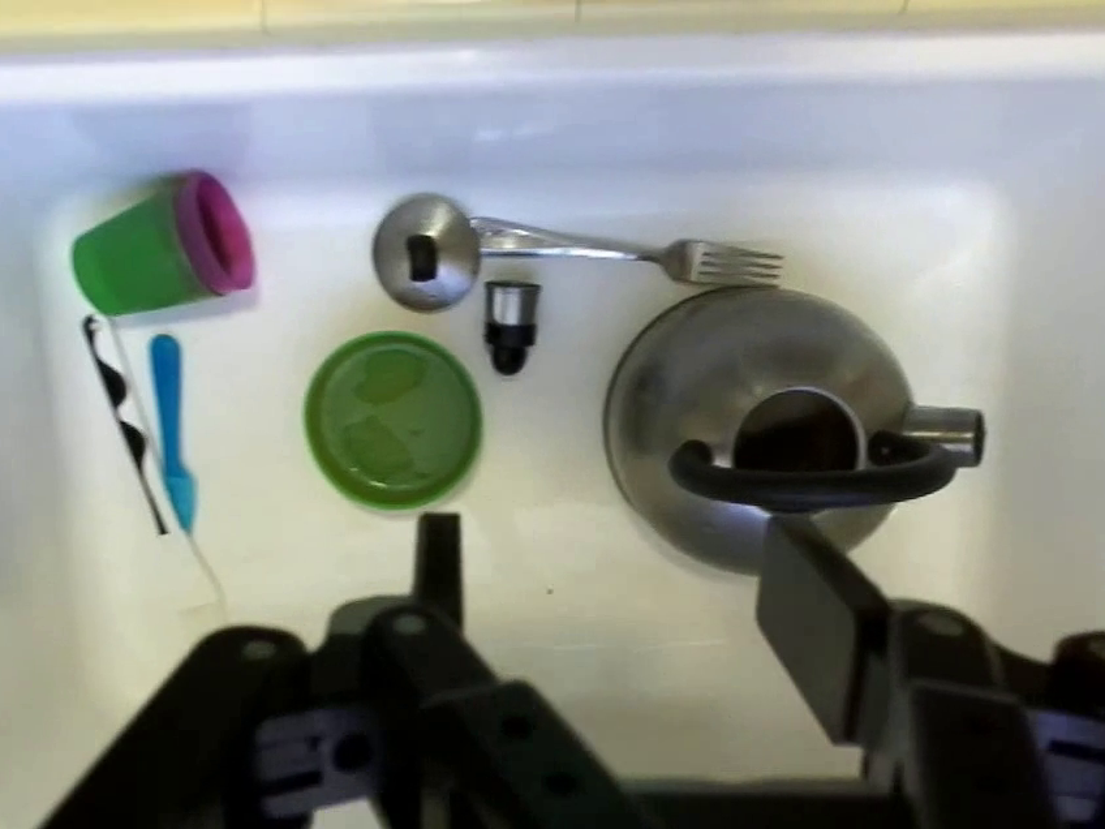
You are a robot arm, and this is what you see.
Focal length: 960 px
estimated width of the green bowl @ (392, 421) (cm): 12
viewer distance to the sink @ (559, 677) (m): 0.70
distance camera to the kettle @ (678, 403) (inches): 23
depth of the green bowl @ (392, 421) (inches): 25
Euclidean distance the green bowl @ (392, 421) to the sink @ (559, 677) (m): 0.23
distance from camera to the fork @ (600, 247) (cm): 64
